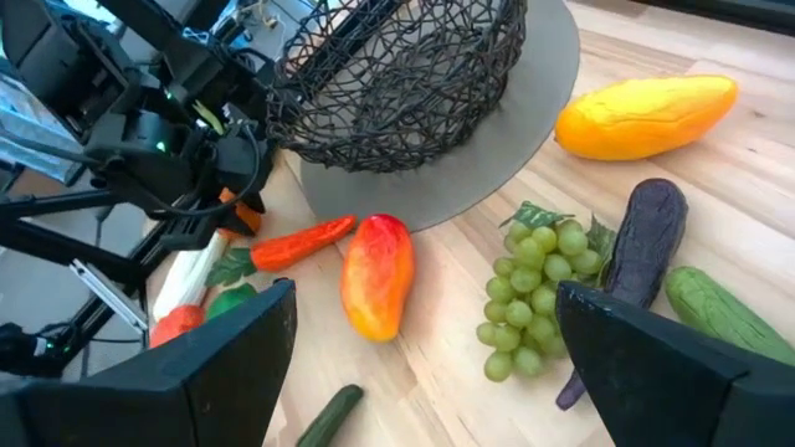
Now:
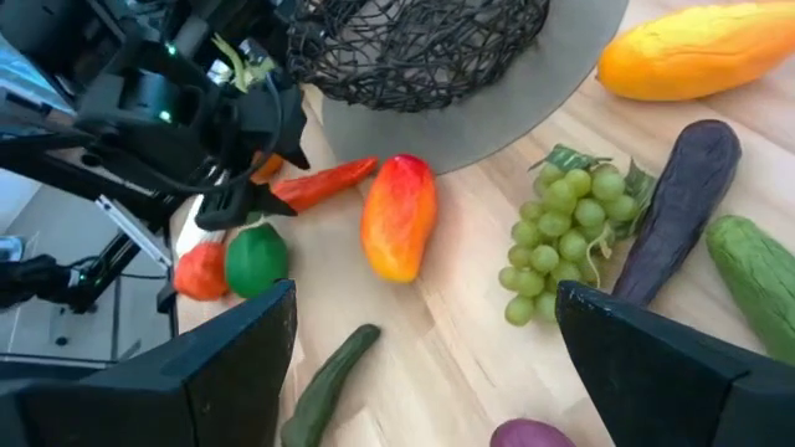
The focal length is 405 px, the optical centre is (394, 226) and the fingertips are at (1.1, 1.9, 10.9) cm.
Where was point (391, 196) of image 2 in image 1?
[370, 255]
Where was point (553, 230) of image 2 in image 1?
[524, 286]
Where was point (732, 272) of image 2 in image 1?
[692, 321]
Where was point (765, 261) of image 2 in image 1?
[720, 310]
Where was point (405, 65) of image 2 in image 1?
[378, 133]
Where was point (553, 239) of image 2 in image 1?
[525, 294]
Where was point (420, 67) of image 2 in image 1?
[392, 134]
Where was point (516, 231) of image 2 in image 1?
[490, 287]
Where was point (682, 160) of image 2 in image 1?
[637, 216]
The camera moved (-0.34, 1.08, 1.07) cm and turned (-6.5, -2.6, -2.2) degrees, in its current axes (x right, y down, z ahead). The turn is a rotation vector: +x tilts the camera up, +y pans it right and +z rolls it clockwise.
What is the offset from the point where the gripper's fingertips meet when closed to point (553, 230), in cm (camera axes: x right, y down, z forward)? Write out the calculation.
In image 1: (524, 286)
Lens distortion: small
Corrected for the turn = (524, 286) rotated by (6.5, 2.6, 2.2) degrees = (541, 246)
Disparity in y = 246 - 230 = 16 px
Pixels from centre = 246 - 226 = 20 px
Depth = (focal length × move down - pixels from centre × move ahead) / disparity = (405 × 1.08 - 20 × 1.07) / 16 = (437.4 - 21.4) / 16 = 416 / 16 = 26.0 cm
Right of the camera = (x - centre x) × depth / focal length = (553 - 394) × 26.0 / 405 = 10.2 cm
Down from the camera = (y - centre y) × depth / focal length = (230 - 226) × 26.0 / 405 = 0.3 cm
From the fingertips = (right, down, depth) - fingertips = (10.2, 0.3, 26.0) - (1.1, 1.9, 10.9) = (9.1, -1.6, 15.1) cm
If I closed now, would that point be between the fingertips? no
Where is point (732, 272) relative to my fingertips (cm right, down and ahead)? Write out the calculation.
In image 1: (692, 321)
Lens distortion: small
Corrected for the turn = (692, 321) rotated by (6.5, 2.6, 2.2) degrees = (711, 288)
Disparity in x = 711 - 732 = -21 px
Pixels from centre = 711 - 394 = 317 px
Depth = (focal length × move right - pixels from centre × move ahead) / disparity = (405 × (-0.34) - 317 × 1.07) / (-21) = (-137.7 - 339.19) / (-21) = -476.89 / (-21) = 22.7 cm
Right of the camera ≈ 19.3 cm
Down from the camera ≈ 2.6 cm
From the fingertips = (right, down, depth) - fingertips = (19.3, 2.6, 22.7) - (1.1, 1.9, 10.9) = (18.2, 0.7, 11.8) cm
If I closed now, would that point be between the fingertips? no
